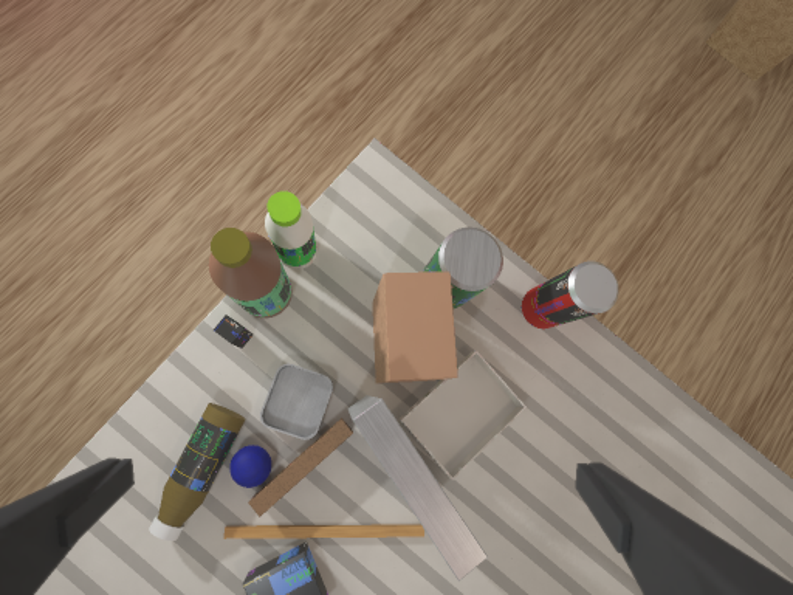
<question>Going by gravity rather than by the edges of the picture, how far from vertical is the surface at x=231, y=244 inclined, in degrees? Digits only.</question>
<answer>90</answer>
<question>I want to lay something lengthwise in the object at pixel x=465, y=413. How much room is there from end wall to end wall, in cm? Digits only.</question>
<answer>11</answer>
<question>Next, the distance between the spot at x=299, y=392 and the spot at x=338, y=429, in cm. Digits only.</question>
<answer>7</answer>
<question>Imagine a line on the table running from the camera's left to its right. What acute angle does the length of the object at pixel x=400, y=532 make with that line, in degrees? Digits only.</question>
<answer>1</answer>
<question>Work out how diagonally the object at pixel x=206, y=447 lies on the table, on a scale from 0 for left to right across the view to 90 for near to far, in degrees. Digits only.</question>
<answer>65</answer>
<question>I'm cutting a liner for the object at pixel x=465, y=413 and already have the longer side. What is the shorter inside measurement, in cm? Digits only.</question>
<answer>8</answer>
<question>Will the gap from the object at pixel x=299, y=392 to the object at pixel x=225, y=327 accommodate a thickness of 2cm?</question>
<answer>Yes</answer>
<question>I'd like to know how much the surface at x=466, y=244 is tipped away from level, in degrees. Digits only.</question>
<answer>0</answer>
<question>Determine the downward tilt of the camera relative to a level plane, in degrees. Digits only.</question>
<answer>77</answer>
